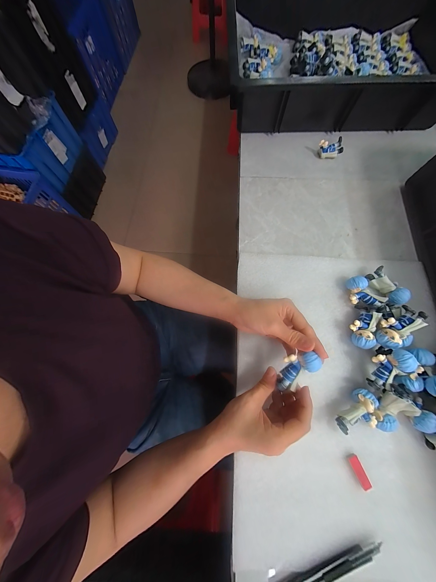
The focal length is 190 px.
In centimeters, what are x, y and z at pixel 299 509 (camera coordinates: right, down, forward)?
(10.2, 27.3, 24.0)

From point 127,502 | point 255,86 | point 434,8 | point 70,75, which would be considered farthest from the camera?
point 70,75

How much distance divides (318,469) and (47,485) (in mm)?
300

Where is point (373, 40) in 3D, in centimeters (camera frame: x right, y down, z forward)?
(36.2, -58.5, 44.8)

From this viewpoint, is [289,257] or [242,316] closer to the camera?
[242,316]

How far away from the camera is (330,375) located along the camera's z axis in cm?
28.3

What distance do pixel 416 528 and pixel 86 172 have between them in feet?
5.778

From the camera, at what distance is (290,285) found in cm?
31.8

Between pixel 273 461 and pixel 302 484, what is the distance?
1.74 inches

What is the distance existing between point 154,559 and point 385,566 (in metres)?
0.435

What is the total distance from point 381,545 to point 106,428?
355 millimetres

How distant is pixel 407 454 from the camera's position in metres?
0.255

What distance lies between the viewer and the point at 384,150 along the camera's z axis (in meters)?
0.402

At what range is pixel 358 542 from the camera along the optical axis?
0.231 metres

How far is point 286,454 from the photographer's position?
25.6 centimetres

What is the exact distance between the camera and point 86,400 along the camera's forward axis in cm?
21.4

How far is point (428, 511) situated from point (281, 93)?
645 mm

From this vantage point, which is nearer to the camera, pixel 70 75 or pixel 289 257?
pixel 289 257

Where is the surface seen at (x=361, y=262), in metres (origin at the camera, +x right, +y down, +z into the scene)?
(0.249, -0.049, 0.332)

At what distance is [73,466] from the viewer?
0.189 meters

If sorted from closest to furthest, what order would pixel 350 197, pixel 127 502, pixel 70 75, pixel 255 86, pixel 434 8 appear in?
1. pixel 127 502
2. pixel 255 86
3. pixel 350 197
4. pixel 434 8
5. pixel 70 75

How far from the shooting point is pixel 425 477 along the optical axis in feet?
0.815
